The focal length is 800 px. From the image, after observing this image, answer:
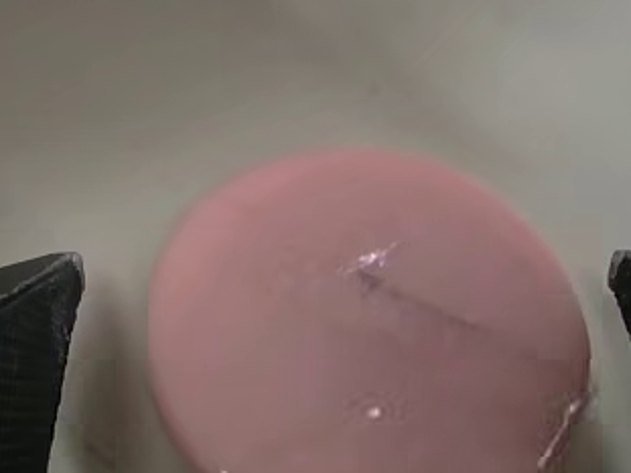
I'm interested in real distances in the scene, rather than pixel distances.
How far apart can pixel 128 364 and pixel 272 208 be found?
1.13 inches

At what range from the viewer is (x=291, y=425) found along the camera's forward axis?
86 mm

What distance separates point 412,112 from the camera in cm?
13.9

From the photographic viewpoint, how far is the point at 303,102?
0.461 feet

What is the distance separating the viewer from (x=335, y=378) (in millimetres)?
89

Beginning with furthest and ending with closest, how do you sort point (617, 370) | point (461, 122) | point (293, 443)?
point (461, 122), point (617, 370), point (293, 443)

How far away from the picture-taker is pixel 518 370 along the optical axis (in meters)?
0.092

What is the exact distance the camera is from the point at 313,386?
89mm

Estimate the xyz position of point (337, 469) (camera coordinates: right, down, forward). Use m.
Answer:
(0.002, 0.024, 0.084)

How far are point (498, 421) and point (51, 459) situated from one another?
0.053 metres

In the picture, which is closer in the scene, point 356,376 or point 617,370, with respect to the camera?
point 356,376

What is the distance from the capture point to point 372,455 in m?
0.085

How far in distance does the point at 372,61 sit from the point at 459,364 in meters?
0.074

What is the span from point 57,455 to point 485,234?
0.059 m

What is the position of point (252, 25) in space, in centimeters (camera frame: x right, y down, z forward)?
(-1.3, -4.1, 15.4)

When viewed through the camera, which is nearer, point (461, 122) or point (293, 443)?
point (293, 443)

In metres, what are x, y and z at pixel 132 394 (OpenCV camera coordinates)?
(-0.024, 0.020, 0.103)

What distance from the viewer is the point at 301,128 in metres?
0.136

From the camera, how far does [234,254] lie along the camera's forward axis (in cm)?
9.7

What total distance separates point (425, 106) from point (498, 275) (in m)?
0.050

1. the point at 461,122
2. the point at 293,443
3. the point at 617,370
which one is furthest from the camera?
the point at 461,122
